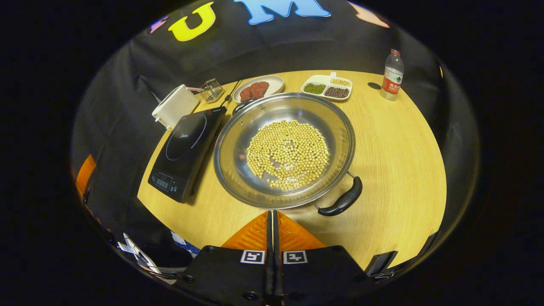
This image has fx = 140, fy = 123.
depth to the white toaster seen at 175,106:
47.9 cm
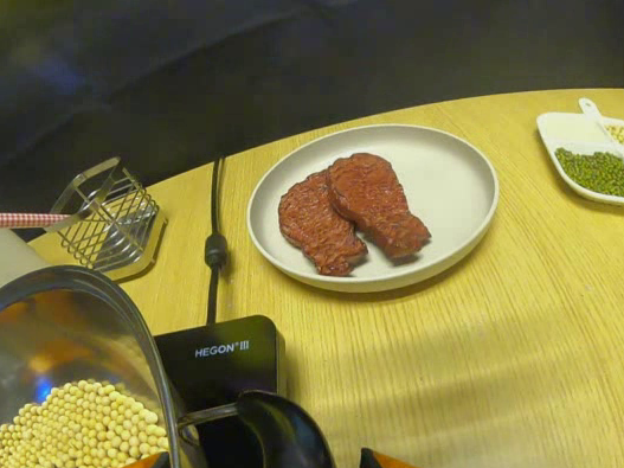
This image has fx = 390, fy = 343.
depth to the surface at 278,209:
32.8 cm
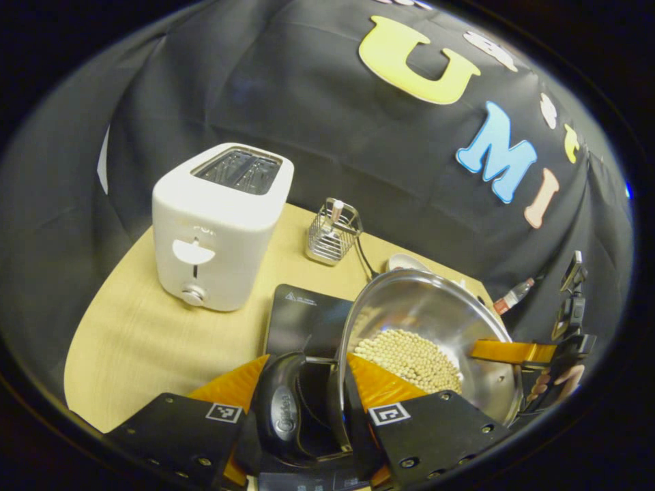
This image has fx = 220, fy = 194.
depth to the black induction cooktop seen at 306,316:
27.0 cm
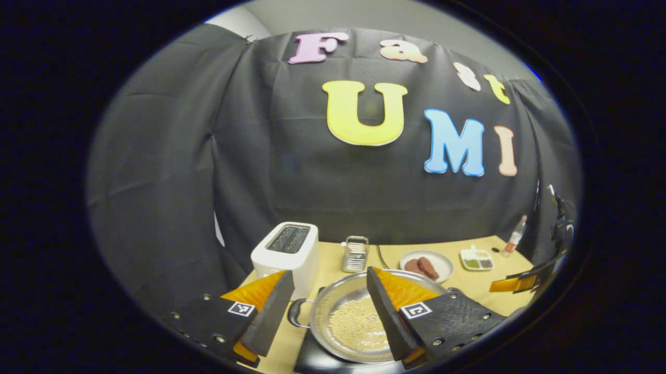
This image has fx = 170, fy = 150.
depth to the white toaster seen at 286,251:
37.8 cm
